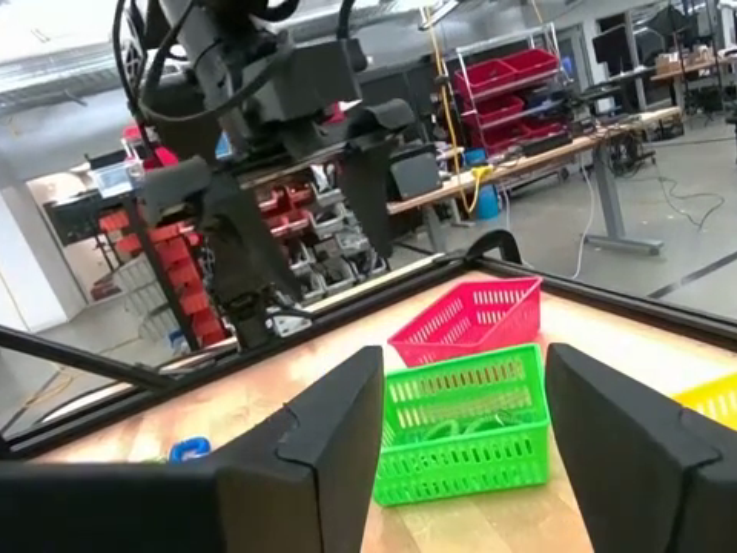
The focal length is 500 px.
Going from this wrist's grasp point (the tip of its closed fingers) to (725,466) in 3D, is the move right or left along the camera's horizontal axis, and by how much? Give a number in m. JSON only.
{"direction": "right", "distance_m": 0.021}

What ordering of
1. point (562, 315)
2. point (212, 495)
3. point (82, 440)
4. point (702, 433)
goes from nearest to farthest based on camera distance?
point (212, 495)
point (702, 433)
point (562, 315)
point (82, 440)

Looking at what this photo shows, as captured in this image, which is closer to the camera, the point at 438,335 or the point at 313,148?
the point at 313,148

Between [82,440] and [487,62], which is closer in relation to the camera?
[82,440]

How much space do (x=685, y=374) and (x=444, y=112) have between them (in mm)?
4867

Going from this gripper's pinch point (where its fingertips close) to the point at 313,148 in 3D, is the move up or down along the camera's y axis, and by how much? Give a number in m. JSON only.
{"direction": "up", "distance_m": 0.103}

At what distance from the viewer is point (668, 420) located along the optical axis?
0.215 feet

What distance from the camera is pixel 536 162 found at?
2459 millimetres

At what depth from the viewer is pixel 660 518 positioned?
61 mm

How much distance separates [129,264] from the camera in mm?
2792

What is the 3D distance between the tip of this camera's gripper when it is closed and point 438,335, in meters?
0.45

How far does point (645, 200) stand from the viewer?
3.66 meters

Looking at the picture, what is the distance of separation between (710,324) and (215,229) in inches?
16.10

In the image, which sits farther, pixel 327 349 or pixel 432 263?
pixel 432 263

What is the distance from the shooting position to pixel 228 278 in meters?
0.71

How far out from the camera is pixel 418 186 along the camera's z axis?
2.43m

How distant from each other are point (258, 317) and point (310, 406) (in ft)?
2.27

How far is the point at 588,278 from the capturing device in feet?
8.80

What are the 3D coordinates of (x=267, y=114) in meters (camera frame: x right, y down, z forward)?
(-0.056, -0.091, 0.286)

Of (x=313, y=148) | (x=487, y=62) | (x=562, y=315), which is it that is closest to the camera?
(x=313, y=148)

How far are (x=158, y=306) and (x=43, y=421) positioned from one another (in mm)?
2108

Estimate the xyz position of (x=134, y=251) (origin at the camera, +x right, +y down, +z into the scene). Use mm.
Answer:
(-1268, -138, 2823)

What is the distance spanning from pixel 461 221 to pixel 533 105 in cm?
199.9

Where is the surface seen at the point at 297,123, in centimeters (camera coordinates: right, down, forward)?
(-4.2, -9.3, 30.7)

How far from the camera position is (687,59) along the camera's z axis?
4.77 metres

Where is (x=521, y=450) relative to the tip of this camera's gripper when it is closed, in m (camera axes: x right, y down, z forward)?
(0.080, 0.096, 0.209)

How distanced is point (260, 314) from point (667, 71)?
18.561 feet
